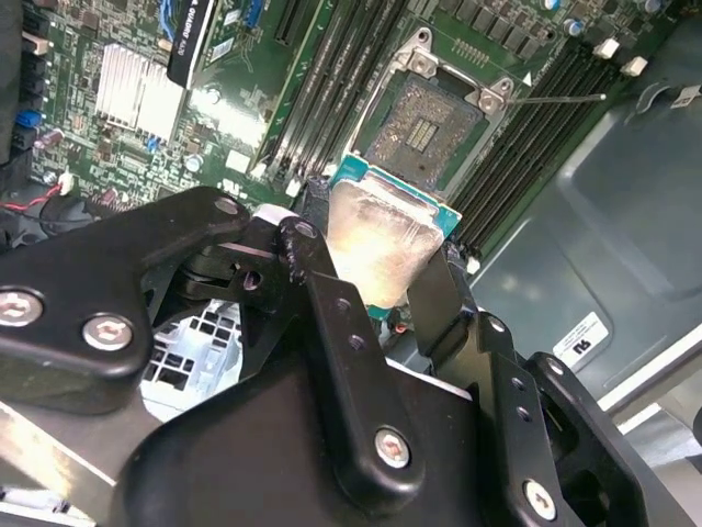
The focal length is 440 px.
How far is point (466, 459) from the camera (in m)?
0.08
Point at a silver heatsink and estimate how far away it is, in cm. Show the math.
Position in the image: (137, 98)
Edge pixels: (100, 79), (180, 105)
Apparent span = √((180 - 100)² + (105 - 79)²) = 84 px
Physical span ≈ 4.4 cm
Distance = focal length × physical span / apparent span = 440 × 4.4 / 84 = 23.0 cm
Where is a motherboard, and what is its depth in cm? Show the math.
Position in the image: (161, 98)
Edge pixels: (23, 123), (593, 123)
Apparent span = 593 - 23 = 570 px
Physical span ≈ 34.2 cm
Distance = focal length × physical span / apparent span = 440 × 34.2 / 570 = 26.4 cm
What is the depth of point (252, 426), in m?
0.06
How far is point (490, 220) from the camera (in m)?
0.30
